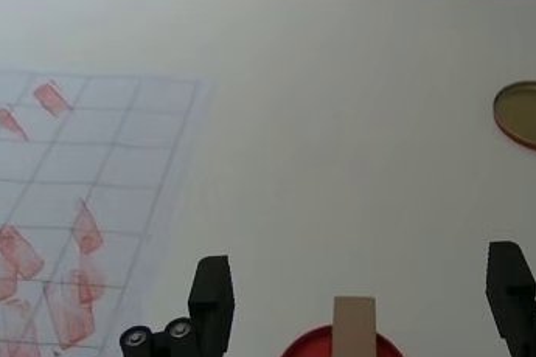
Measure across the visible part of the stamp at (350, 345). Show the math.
Actual size ≈ 1.8 cm
Opposite edges: (333, 345), (376, 345)
Size in pixels = 376 - 333 = 43 px
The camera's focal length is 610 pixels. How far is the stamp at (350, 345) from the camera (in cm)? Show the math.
Depth = focal length · actual size / size in pixels = 610 · 1.8 / 43 = 25.5 cm
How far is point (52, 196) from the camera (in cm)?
35.1
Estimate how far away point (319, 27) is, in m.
0.47
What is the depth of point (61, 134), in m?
0.39
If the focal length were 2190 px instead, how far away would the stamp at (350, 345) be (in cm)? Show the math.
Depth = focal length · actual size / size in pixels = 2190 · 1.8 / 43 = 91.7 cm
